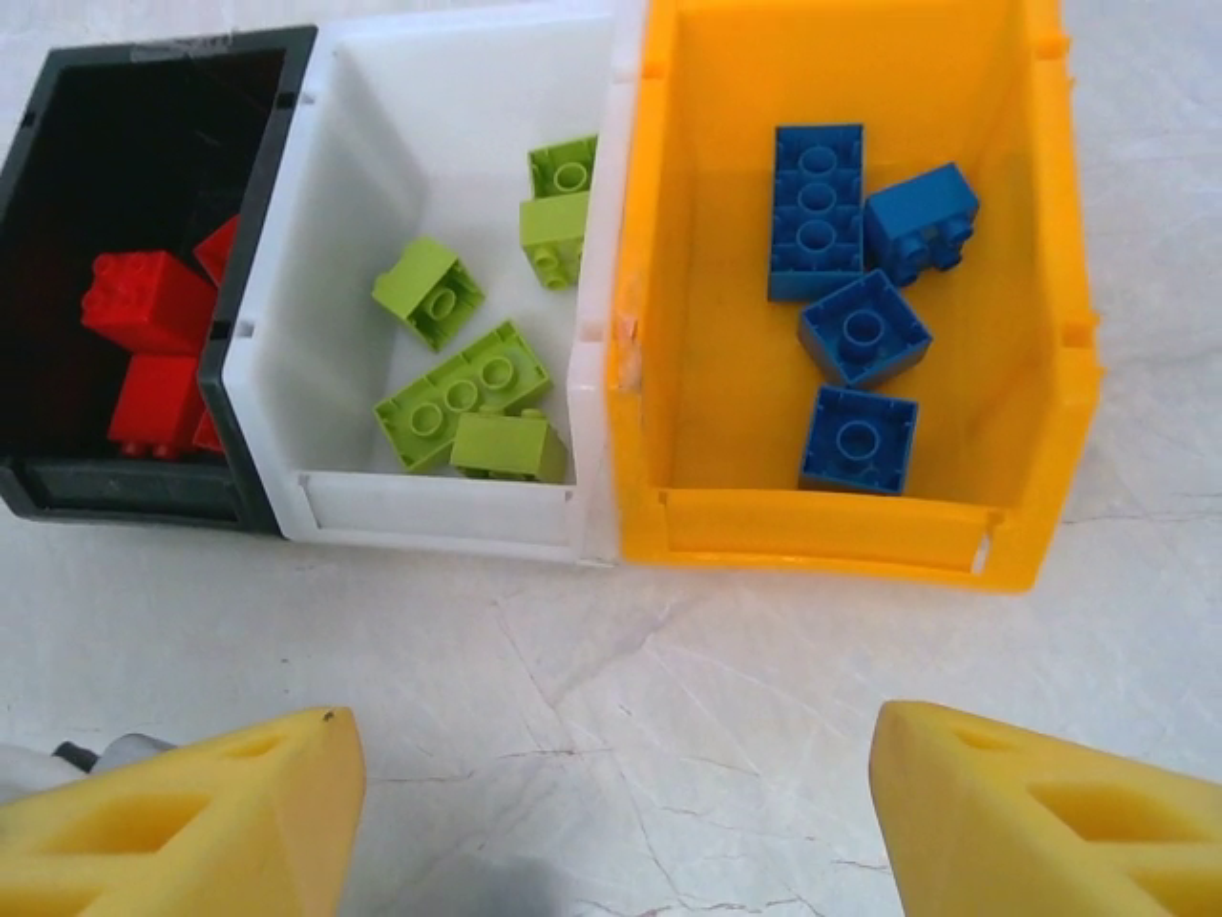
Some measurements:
### Which side edge of the frame is the orange container @ (961, 81) closest to: right or left?
right

### Moving leftward in the image from the lime green lego @ (426, 291), is the gripper heading away from or toward the blue lego @ (919, 220)?
away from

